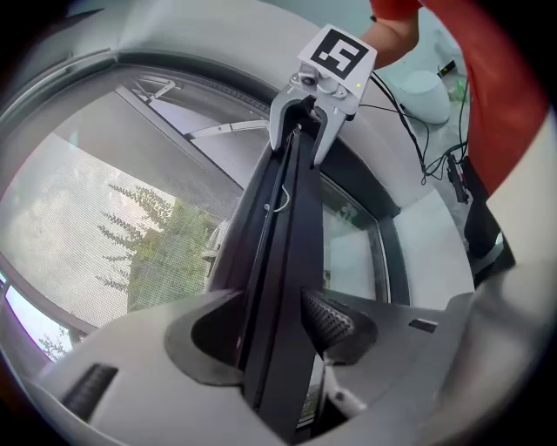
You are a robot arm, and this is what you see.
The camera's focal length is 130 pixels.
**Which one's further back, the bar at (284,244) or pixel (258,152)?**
pixel (258,152)

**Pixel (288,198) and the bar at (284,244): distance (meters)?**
0.053

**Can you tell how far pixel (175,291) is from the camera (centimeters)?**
31.0

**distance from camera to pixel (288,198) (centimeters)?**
14.6

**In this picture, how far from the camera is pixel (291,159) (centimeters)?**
18.5

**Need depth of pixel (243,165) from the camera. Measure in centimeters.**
53.9

